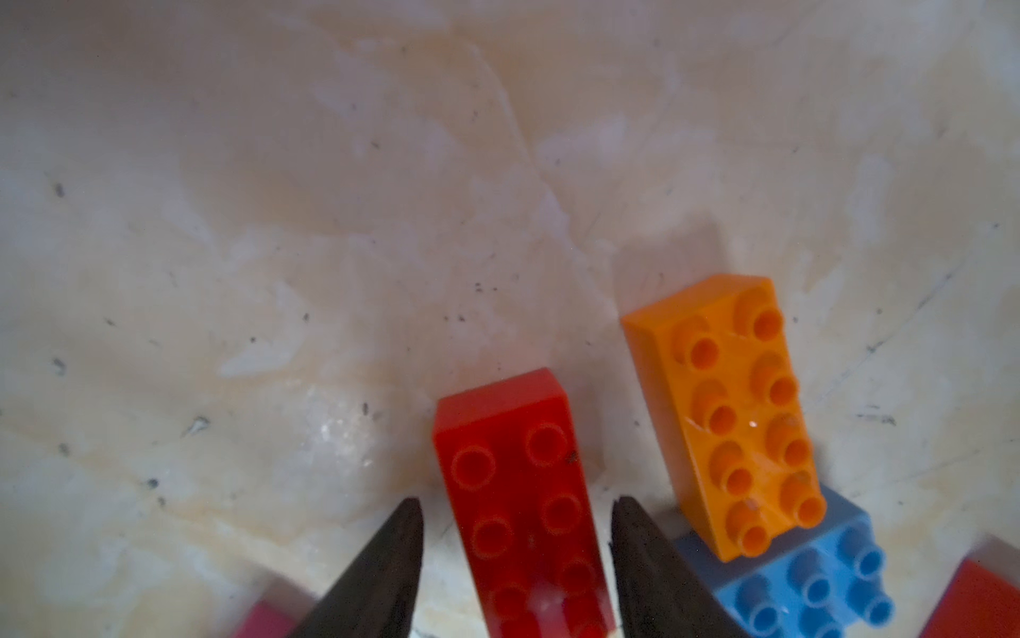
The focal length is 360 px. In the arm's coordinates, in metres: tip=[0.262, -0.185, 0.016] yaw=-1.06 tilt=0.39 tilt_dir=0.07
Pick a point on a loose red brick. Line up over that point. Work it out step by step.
Loose red brick: pixel (511, 469)
Going straight down, the gripper lands at: (514, 517)
Error right in the image ≈ -0.004 m
Error up in the image ≈ 0.020 m
Image right, in the arm's axes = (cos(yaw), sin(yaw)) = (cos(-1.06), sin(-1.06)) = (0.489, -0.872)
Image up, in the arm's axes = (-sin(yaw), cos(yaw)) = (0.872, 0.489)
Move = error right * image right + error up * image up = -0.004 * (0.489, -0.872) + 0.020 * (0.872, 0.489) = (0.015, 0.013) m
New position = tip + move = (0.262, -0.185) + (0.015, 0.013) = (0.277, -0.172) m
Length of the move = sqrt(0.015^2 + 0.013^2) = 0.01985 m
Lined up before moving (within 0.02 m)? 0.01985 < 0.02, so yes
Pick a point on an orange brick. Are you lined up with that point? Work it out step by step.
Orange brick: pixel (729, 409)
Going straight down, the gripper lands at: (514, 517)
Error right in the image ≈ 0.050 m
Error up in the image ≈ 0.029 m
Image right, in the arm's axes = (cos(yaw), sin(yaw)) = (cos(-1.06), sin(-1.06)) = (0.489, -0.872)
Image up, in the arm's axes = (-sin(yaw), cos(yaw)) = (0.872, 0.489)
Move = error right * image right + error up * image up = 0.050 * (0.489, -0.872) + 0.029 * (0.872, 0.489) = (0.050, -0.029) m
New position = tip + move = (0.262, -0.185) + (0.050, -0.029) = (0.312, -0.214) m
Length of the move = sqrt(0.050^2 + (-0.029)^2) = 0.058 m
Lined up (within 0.02 m)? 0.058 >= 0.02, so no
